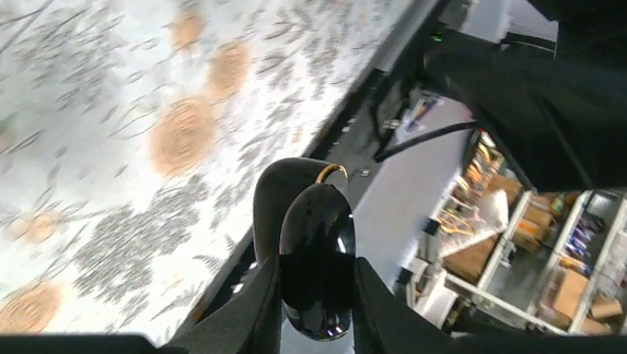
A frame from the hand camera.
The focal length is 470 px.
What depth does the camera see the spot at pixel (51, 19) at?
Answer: roughly 16.3 centimetres
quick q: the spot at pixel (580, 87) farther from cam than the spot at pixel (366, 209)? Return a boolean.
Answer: false
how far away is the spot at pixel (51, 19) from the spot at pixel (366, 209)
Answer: roughly 40.5 centimetres
